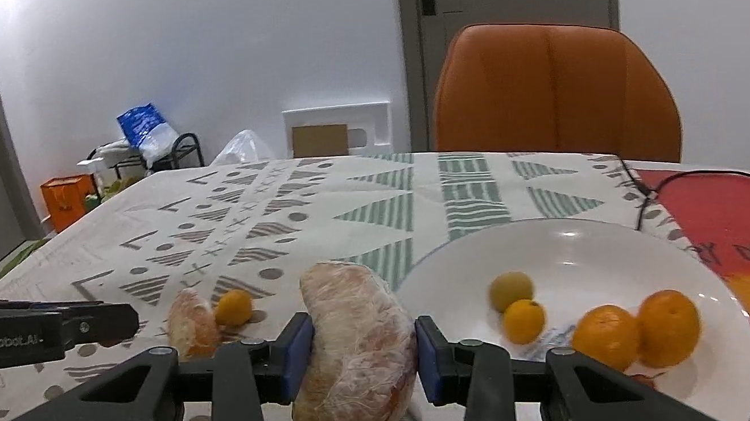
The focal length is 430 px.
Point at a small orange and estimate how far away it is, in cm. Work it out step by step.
Pixel: (233, 306)
Opposite edges: (233, 289), (233, 329)
Apparent size = 329 - 289 = 40 px
Real size: about 2.7 cm
Depth = focal length * real size / apparent size = 430 * 2.7 / 40 = 29.0 cm
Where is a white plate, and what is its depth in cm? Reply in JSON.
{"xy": [638, 244], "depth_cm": 24.1}
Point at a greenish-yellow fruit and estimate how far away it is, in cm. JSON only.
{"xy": [510, 292], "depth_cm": 23.9}
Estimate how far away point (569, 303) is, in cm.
24.3
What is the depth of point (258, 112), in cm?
180.4
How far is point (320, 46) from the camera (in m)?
1.629
